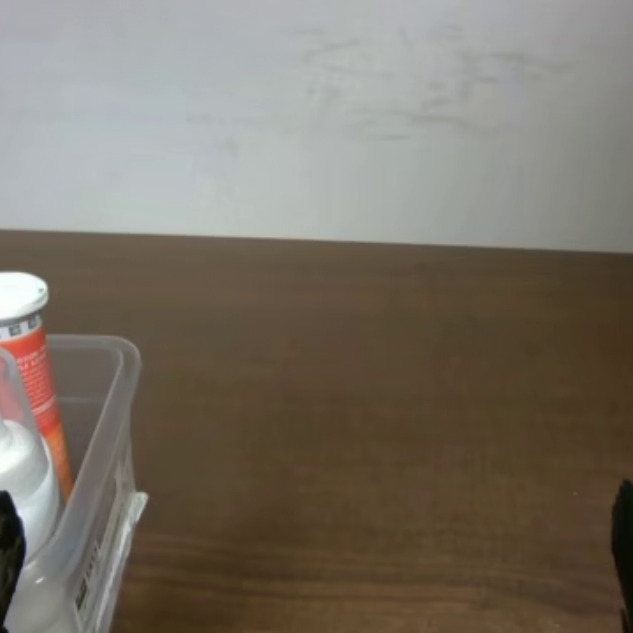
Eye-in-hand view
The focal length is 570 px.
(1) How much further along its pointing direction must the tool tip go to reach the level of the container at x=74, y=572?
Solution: 5.7 cm.
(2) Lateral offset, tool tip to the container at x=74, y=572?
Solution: 6.9 cm to the left.
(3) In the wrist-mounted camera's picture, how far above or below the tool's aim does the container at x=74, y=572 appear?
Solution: 7.7 cm down.
